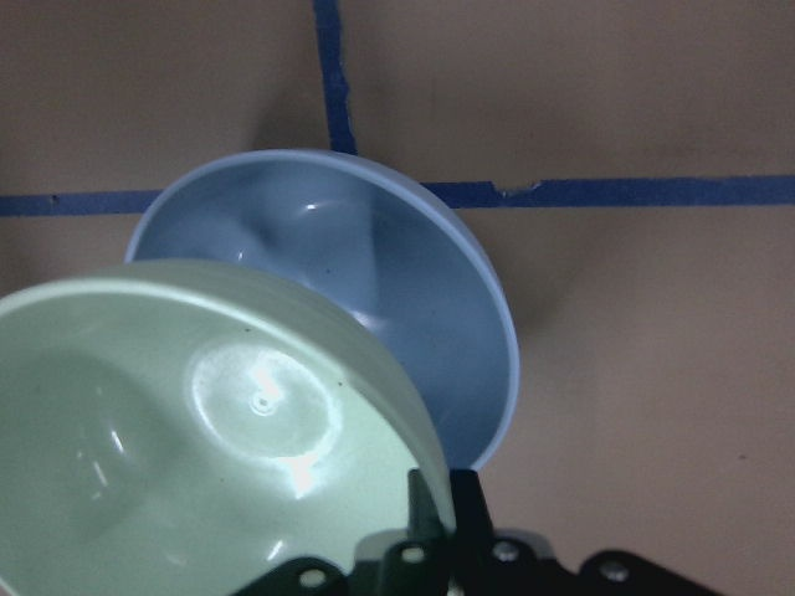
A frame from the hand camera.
claw tip to the green bowl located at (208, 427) distance	8.2 cm
